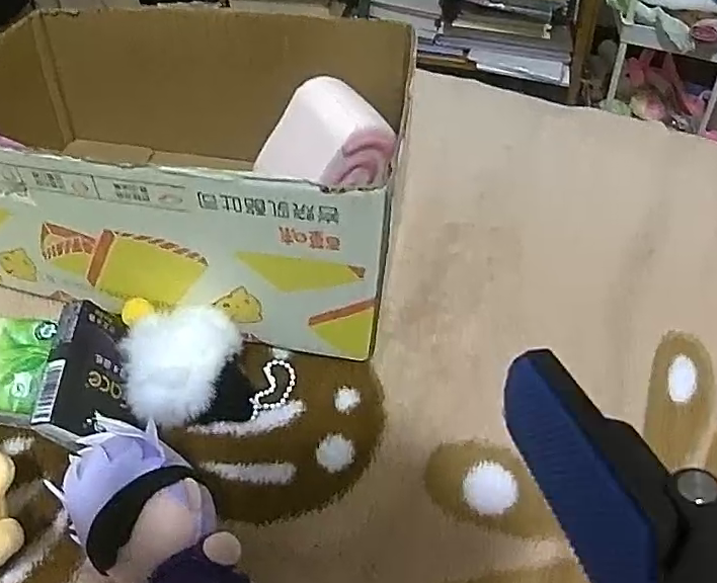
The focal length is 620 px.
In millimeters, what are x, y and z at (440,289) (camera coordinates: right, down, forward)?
(44, 0, 339)

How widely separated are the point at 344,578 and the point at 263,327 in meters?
0.12

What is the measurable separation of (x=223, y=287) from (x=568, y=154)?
273 mm

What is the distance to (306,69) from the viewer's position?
0.34 meters

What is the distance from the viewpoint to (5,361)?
25.7cm

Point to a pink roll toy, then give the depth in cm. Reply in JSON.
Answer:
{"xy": [329, 149], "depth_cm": 30.4}

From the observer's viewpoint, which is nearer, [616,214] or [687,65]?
[616,214]

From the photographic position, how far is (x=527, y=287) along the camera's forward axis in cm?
34.2

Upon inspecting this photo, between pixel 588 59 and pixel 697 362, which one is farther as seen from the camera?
pixel 588 59

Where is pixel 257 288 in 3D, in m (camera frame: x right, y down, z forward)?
(-0.044, -0.001, 0.273)

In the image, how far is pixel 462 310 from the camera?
331 mm

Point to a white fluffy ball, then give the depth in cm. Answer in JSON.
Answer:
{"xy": [172, 361], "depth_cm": 25.4}

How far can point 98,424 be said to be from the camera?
0.795 ft

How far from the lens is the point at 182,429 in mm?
285

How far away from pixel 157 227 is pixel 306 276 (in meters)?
0.07

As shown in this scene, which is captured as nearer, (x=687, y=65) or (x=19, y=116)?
(x=19, y=116)

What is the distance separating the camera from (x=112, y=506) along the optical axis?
206 mm

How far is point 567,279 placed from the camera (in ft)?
1.14

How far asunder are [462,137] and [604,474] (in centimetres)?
37.5
